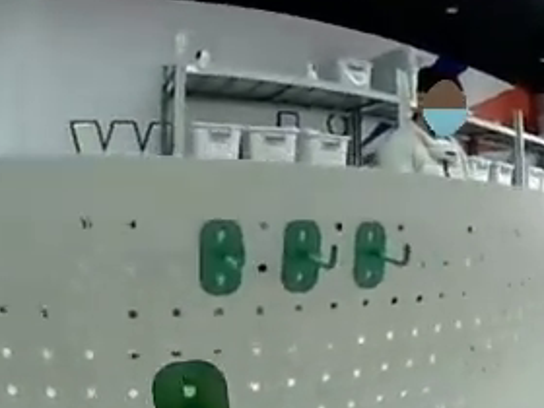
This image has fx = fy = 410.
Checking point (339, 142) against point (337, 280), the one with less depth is point (337, 280).
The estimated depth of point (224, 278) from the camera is 0.24 meters.
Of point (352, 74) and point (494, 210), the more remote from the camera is point (352, 74).
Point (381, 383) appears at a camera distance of 0.28 meters.
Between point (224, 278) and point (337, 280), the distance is 0.08 meters.
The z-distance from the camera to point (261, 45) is 2.93 meters.
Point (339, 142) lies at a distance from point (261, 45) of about 1.00 meters.
